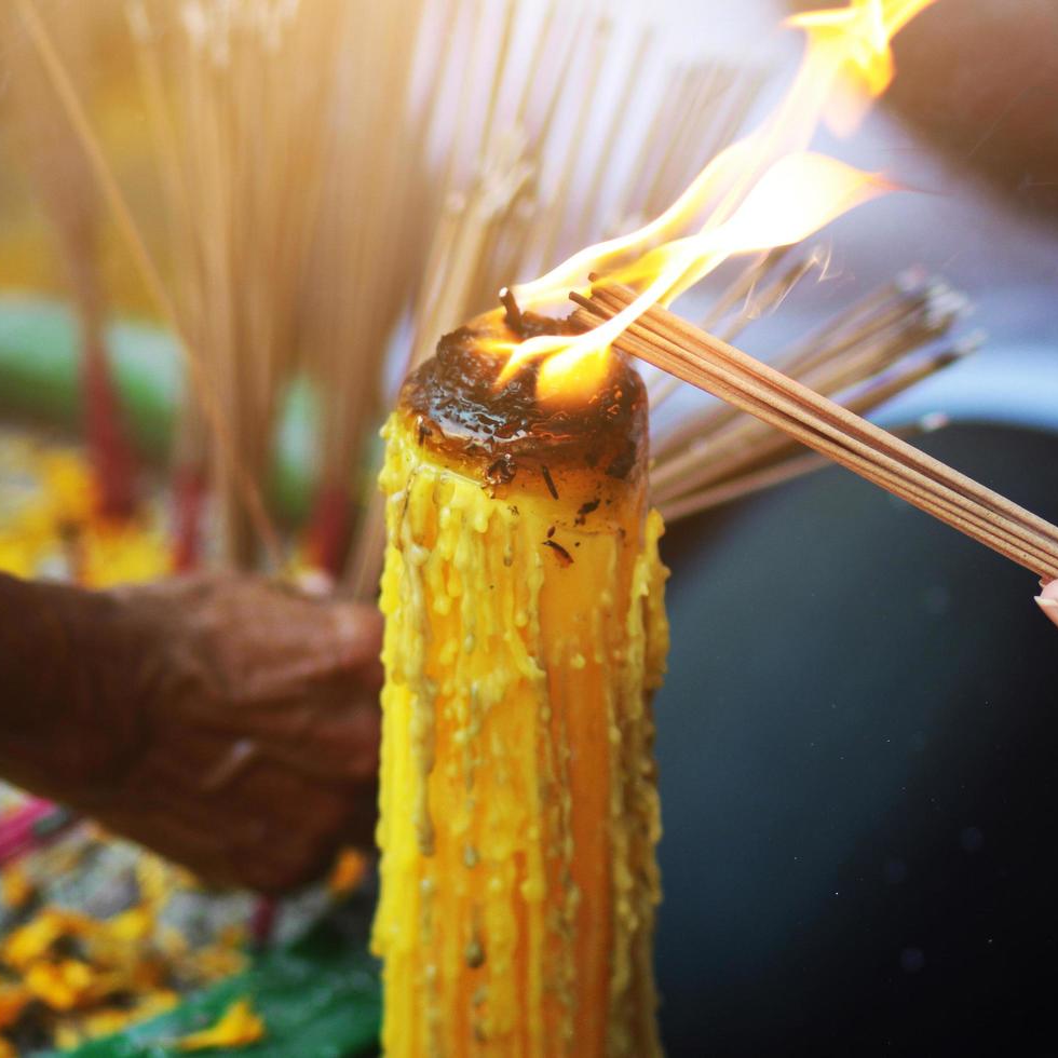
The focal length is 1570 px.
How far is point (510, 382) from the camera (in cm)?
35.1
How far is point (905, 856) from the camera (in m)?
0.45
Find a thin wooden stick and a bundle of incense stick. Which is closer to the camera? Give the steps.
Thin wooden stick: pixel (962, 503), depth ≈ 35.7 cm
Bundle of incense stick: pixel (816, 361), depth ≈ 49.4 cm
Compare the depths: 35.7 < 49.4
Closer to the camera: thin wooden stick
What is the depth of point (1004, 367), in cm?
47.2
